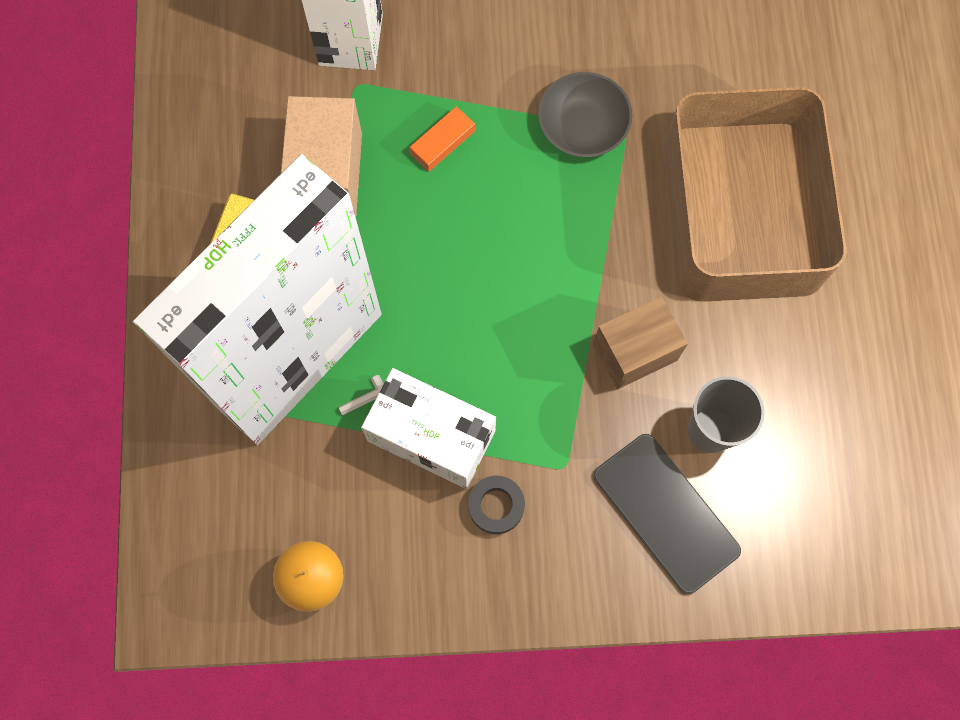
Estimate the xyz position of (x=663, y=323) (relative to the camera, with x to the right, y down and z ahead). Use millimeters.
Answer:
(183, -36, 1149)

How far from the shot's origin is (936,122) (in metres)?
1.28

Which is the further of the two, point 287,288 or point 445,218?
point 445,218

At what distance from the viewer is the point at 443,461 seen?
3.624 feet

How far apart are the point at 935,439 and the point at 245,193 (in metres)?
0.77

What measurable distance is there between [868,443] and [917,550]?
0.380 ft

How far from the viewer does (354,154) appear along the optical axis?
1.21 meters

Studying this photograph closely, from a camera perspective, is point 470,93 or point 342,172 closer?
point 342,172

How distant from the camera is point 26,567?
1754 millimetres

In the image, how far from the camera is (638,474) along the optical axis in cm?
116.5

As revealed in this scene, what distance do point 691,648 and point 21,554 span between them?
40.44 inches

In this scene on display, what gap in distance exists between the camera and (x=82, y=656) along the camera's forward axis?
1719 mm

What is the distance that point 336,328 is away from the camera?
3.688ft

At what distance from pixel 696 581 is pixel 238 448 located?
1.578 feet

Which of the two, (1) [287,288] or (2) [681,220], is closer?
(1) [287,288]

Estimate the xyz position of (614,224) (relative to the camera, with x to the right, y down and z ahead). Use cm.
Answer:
(14.6, -14.7, 124.6)

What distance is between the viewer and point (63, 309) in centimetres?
186.3

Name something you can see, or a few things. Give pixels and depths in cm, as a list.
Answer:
- bowl (585,114): 127.5 cm
- cup (725,414): 118.2 cm
